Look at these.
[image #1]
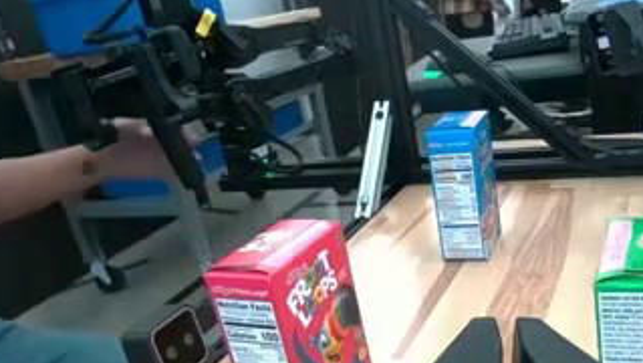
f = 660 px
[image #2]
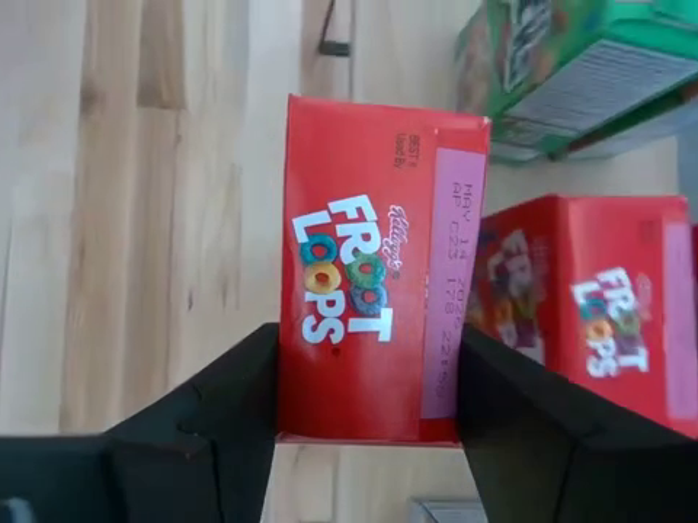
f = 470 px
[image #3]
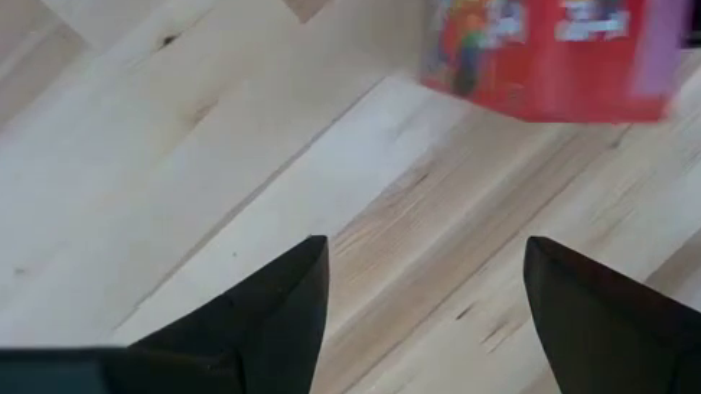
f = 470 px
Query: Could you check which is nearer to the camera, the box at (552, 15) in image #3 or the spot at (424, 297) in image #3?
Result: box at (552, 15) in image #3
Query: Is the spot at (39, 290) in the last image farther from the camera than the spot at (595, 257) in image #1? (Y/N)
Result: N
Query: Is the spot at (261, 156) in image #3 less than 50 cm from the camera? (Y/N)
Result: Y
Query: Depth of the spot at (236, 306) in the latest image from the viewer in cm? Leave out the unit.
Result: 7.1
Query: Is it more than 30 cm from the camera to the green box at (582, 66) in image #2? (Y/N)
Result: N
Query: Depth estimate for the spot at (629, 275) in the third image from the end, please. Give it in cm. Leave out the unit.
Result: 23.9
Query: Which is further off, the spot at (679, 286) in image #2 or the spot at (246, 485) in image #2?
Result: spot at (679, 286) in image #2
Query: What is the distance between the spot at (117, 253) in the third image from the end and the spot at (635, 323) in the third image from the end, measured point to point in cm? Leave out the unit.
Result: 327.2
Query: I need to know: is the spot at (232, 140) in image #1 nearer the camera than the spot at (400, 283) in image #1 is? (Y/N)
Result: N
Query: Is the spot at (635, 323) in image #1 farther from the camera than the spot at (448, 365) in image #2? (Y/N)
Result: Y
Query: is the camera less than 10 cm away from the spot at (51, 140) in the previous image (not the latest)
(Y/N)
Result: N
